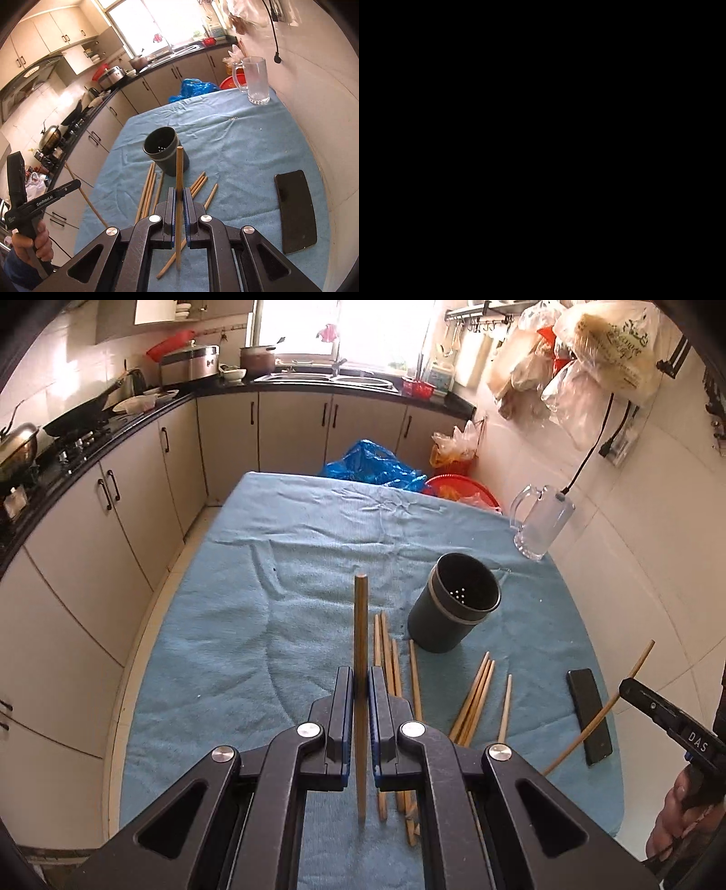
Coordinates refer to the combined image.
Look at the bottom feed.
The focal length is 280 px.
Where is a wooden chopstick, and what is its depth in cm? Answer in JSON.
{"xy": [361, 627], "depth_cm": 11.9}
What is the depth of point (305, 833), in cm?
18.7
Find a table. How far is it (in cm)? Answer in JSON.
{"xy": [254, 590], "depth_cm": 34.2}
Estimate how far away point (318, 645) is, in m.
0.315
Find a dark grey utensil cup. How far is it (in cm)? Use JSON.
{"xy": [454, 613], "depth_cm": 27.1}
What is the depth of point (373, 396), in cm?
107.2
